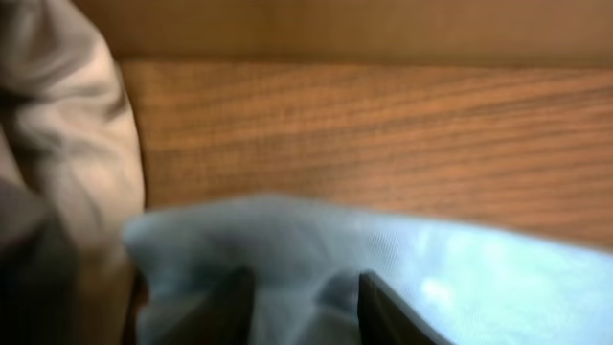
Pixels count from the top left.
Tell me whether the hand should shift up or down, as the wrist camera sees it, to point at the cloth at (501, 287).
down
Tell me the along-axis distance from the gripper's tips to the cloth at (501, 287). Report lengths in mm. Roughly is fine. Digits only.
13
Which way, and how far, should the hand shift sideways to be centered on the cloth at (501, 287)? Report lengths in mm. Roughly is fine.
73 to the right
